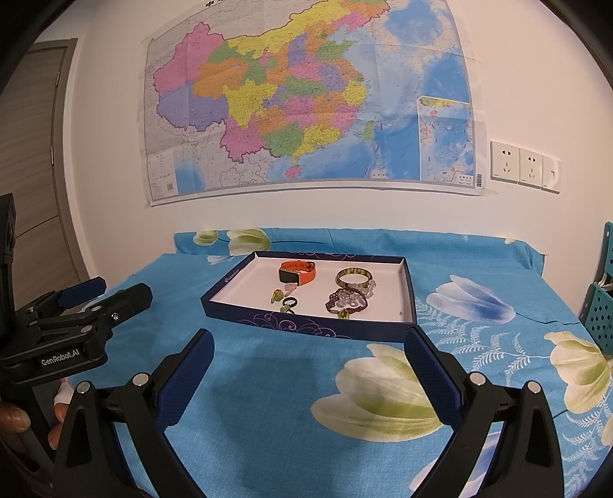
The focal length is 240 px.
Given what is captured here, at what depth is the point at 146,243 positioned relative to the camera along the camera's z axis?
0.713 m

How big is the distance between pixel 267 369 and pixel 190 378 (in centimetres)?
17.6

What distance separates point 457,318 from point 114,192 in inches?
43.69

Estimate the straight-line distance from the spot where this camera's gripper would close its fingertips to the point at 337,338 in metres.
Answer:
0.162

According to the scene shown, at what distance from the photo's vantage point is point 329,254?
0.438 metres

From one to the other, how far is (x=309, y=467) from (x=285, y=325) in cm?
18.0

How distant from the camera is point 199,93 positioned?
0.448 m

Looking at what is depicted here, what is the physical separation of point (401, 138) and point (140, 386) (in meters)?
0.527

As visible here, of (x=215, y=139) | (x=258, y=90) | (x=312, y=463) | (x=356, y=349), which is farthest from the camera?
(x=215, y=139)

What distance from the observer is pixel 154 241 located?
2.286 ft

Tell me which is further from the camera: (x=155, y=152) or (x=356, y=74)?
(x=155, y=152)

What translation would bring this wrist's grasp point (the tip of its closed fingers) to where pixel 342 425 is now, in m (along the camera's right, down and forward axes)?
(0.030, 0.106, 0.044)

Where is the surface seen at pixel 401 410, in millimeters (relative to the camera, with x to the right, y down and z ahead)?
(87, 135, 175)

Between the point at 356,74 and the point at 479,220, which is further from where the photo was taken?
the point at 479,220

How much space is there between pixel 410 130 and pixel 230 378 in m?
0.529

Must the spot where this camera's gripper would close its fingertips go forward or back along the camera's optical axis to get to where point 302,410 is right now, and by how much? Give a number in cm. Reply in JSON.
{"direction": "forward", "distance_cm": 6.2}

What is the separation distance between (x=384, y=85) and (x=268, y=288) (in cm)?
47.1

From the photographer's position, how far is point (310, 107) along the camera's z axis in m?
0.420

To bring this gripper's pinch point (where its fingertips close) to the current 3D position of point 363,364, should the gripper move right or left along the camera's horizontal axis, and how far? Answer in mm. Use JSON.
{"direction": "right", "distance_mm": 60}

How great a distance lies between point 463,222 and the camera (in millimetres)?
443

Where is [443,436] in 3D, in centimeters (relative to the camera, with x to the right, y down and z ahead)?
(11.8, 15.0, 13.8)

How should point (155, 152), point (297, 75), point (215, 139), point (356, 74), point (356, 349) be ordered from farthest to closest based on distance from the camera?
1. point (155, 152)
2. point (215, 139)
3. point (297, 75)
4. point (356, 74)
5. point (356, 349)

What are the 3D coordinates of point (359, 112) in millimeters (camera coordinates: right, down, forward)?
(107, -316, 402)

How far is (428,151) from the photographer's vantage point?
40.4 cm

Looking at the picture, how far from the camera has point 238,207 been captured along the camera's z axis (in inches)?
22.28

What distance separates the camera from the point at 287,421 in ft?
0.591
